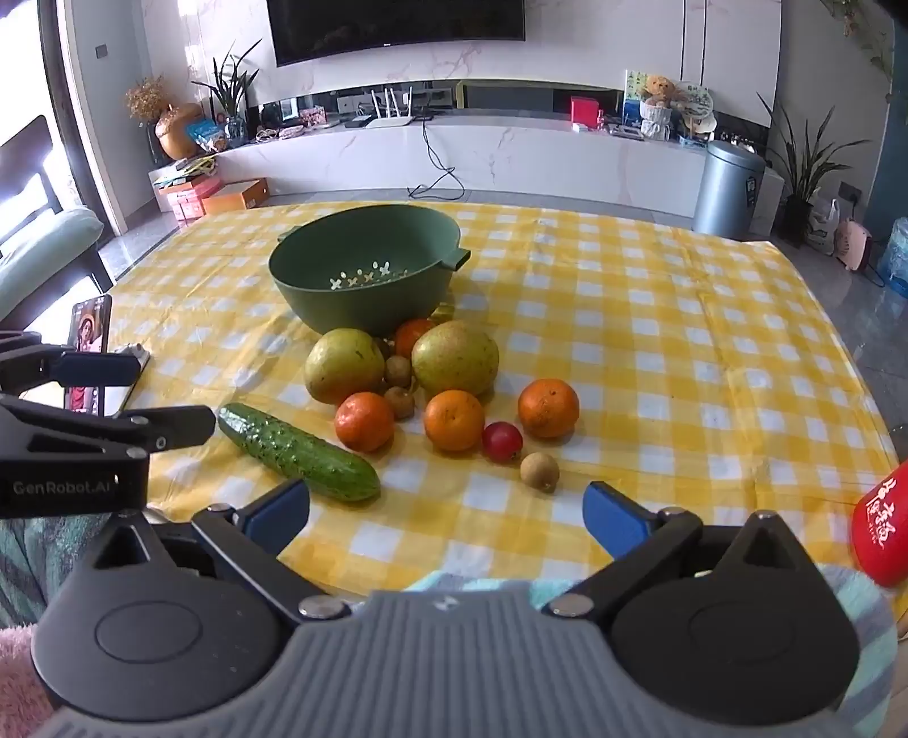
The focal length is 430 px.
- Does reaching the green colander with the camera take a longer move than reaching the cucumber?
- yes
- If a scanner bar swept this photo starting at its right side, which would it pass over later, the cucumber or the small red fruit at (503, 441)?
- the cucumber
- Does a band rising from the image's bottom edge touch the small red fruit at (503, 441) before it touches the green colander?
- yes
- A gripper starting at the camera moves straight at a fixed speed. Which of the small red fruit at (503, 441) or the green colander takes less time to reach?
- the small red fruit
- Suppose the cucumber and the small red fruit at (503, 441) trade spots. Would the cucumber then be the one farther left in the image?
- no
